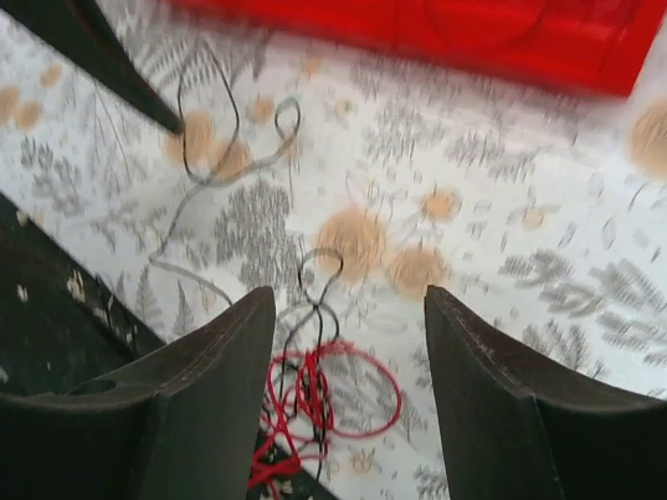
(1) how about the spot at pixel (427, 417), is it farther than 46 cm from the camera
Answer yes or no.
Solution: no
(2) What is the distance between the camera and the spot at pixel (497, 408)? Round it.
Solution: 7 cm
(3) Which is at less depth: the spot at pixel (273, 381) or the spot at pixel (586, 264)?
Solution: the spot at pixel (586, 264)
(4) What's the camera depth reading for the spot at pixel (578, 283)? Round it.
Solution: 22 cm
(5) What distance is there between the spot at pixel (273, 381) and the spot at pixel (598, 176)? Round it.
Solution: 20 cm
